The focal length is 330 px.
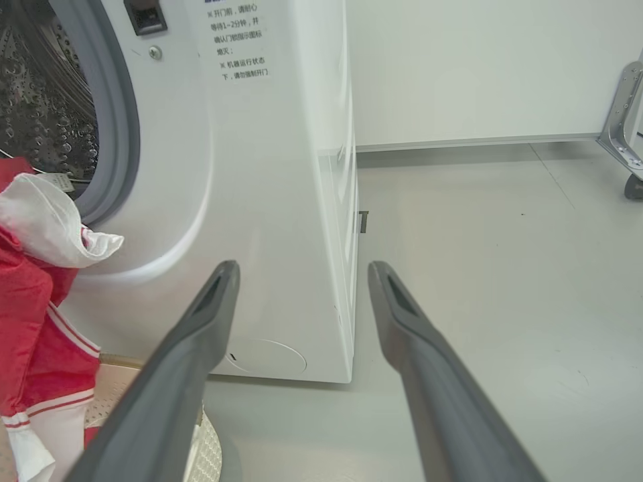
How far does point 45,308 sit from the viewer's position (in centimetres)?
22.4

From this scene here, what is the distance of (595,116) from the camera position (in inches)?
27.24

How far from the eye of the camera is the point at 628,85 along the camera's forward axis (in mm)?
651

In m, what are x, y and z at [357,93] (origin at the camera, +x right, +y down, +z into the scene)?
(0.069, -0.295, 0.699)

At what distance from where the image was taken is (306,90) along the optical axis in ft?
0.602

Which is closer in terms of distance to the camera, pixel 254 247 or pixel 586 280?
pixel 254 247

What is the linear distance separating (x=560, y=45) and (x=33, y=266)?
2.701 feet

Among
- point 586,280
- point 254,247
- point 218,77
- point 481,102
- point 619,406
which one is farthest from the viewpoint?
point 481,102

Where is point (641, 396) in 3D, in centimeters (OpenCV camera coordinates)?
(34.8, 16.9, 36.5)

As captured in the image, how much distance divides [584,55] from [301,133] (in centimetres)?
69.4

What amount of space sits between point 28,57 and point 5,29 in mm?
38

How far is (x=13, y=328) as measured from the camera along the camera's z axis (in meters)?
0.211

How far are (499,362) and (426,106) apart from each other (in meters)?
0.507

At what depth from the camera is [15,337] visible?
21.2cm

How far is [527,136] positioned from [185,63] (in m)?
0.743

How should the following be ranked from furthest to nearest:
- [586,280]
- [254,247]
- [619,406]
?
1. [586,280]
2. [619,406]
3. [254,247]

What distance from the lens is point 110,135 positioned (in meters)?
0.214

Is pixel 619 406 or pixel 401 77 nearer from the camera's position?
pixel 619 406

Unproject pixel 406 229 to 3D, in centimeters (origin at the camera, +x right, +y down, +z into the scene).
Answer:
(15.6, -1.9, 63.7)

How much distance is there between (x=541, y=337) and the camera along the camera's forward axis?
0.437 meters

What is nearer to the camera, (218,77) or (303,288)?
(218,77)

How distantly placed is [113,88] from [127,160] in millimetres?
49

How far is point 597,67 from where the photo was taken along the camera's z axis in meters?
0.641
